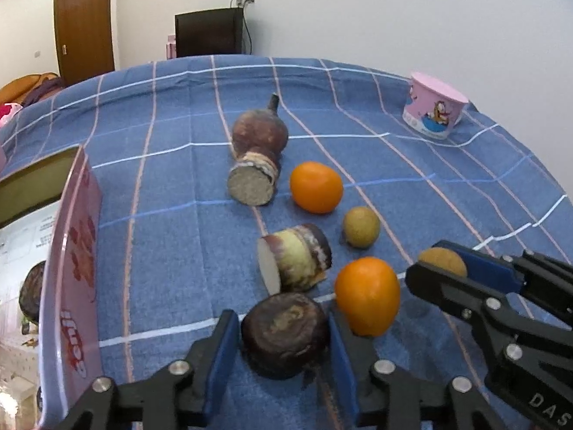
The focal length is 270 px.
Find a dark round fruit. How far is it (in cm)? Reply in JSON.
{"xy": [285, 334], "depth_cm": 10.4}
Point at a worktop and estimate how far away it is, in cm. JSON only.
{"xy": [159, 231], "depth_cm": 16.1}
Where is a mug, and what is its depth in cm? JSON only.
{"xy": [435, 105], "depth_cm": 30.1}
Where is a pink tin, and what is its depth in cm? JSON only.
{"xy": [72, 266], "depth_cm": 10.5}
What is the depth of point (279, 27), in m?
1.085
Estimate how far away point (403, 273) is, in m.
0.160
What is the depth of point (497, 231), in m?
0.205
